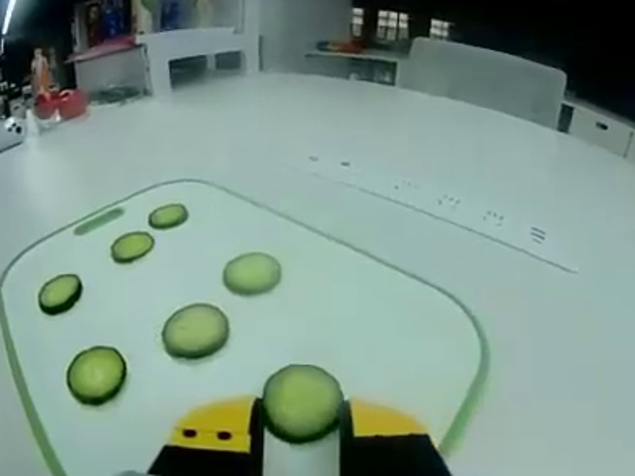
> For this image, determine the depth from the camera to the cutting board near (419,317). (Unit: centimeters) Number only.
16.5
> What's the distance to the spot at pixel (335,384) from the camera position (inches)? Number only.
4.8
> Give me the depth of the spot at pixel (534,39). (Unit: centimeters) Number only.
243.2
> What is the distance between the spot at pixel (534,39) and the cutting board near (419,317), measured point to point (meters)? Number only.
3.675
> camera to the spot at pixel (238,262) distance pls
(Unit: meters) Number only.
0.189
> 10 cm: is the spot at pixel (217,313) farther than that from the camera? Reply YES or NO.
YES
